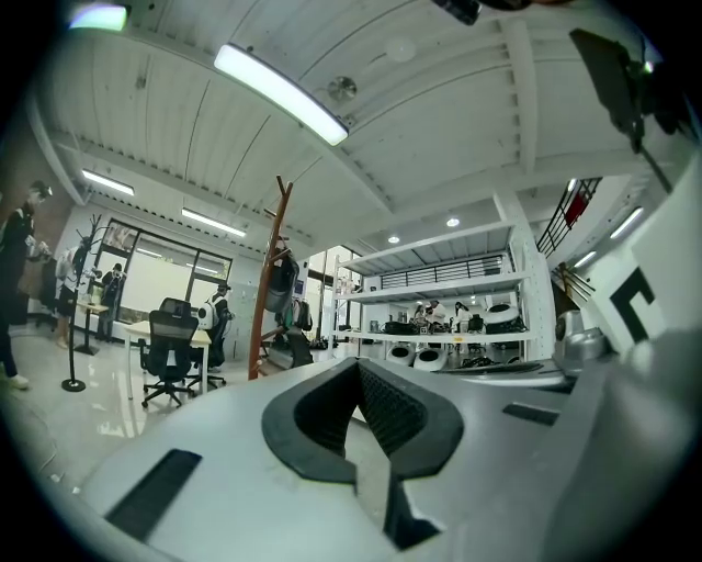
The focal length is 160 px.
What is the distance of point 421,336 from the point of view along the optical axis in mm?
1244

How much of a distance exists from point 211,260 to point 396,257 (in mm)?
4482

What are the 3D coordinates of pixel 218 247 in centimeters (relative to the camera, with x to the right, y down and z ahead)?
(-349.3, -84.2, 359.5)

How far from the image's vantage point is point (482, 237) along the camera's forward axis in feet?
3.873

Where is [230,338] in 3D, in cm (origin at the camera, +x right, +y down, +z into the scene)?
(-277.1, 134.4, 315.7)

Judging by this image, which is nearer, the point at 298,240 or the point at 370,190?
the point at 370,190

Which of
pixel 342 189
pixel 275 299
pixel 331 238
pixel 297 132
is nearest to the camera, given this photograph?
pixel 275 299

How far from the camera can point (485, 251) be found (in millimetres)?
1404

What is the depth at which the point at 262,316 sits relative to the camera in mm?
499

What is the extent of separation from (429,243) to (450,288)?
42.8 cm

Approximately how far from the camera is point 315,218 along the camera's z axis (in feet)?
9.019

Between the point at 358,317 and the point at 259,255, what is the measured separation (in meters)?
4.690

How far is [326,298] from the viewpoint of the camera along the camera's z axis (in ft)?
19.064

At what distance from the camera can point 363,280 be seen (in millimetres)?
2395

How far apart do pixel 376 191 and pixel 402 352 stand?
1904 millimetres

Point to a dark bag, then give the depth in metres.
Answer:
[282,284], 0.605 metres

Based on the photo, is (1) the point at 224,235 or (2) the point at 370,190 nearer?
(2) the point at 370,190

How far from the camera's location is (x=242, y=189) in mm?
1987
